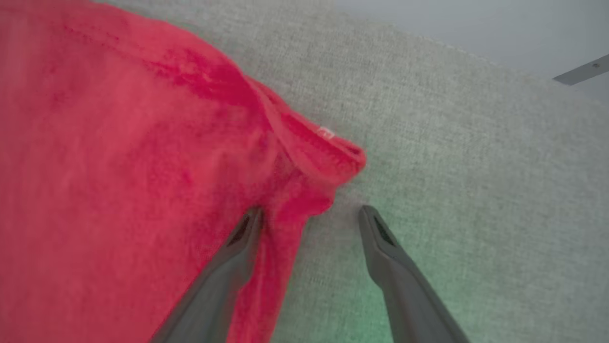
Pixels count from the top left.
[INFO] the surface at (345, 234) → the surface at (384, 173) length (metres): 0.038
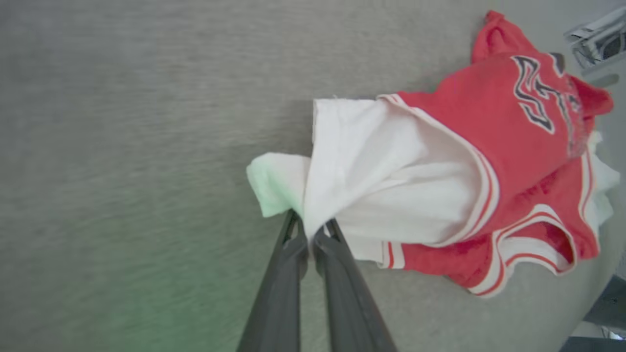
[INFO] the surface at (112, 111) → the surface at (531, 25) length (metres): 0.502
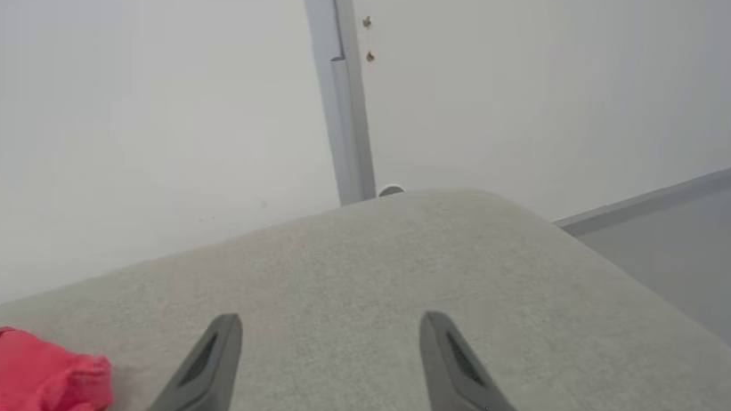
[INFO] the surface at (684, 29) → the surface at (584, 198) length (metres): 0.288
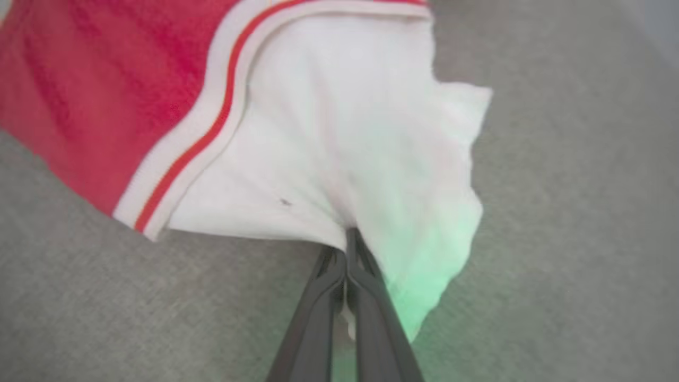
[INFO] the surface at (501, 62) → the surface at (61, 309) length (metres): 0.260
